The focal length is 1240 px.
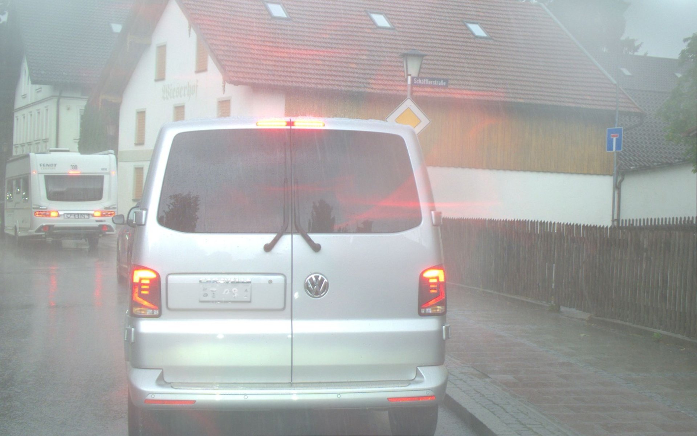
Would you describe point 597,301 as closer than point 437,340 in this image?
No

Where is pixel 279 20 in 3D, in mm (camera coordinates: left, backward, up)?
(2213, -41418, 6383)

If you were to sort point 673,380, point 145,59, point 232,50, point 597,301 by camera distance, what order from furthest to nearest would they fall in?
point 145,59, point 232,50, point 597,301, point 673,380

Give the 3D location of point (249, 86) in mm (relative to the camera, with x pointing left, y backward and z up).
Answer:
(3044, -38988, 3950)

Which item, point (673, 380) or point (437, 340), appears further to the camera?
point (673, 380)

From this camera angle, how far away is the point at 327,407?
6.59 m

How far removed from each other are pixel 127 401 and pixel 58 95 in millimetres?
59458

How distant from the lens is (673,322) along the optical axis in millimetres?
12059

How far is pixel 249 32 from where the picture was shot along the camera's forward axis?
3997 cm

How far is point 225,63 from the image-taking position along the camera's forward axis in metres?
40.8

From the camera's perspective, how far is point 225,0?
41658 millimetres

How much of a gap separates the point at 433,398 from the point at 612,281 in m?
7.37

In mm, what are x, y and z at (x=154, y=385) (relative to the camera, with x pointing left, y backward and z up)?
(988, -6418, -882)

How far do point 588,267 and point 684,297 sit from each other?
268 cm

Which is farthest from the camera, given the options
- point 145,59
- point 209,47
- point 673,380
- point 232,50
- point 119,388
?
point 145,59

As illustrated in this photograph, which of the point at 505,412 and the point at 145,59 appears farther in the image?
the point at 145,59

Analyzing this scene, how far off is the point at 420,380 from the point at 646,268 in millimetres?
6614

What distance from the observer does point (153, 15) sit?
147 feet

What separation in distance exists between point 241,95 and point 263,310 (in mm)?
33249

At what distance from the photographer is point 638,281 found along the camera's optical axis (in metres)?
13.0

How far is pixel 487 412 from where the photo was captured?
264 inches

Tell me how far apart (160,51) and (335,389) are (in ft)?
133

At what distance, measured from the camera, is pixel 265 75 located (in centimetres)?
3769
